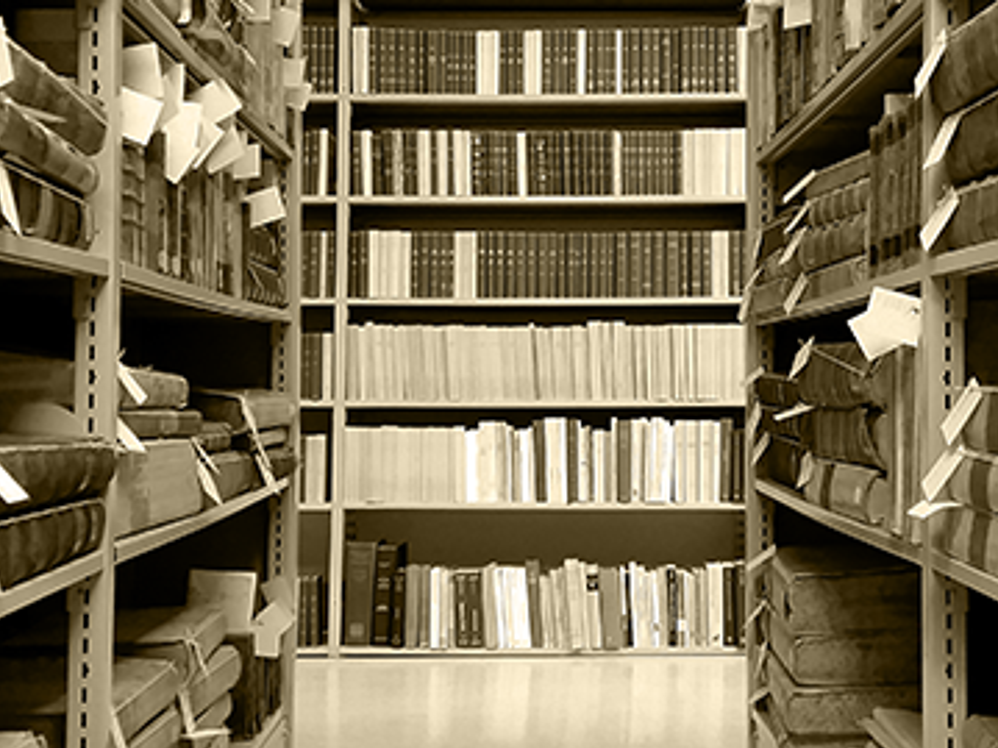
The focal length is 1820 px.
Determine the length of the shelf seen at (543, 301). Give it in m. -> 0.99
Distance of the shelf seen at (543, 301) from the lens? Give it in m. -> 4.59
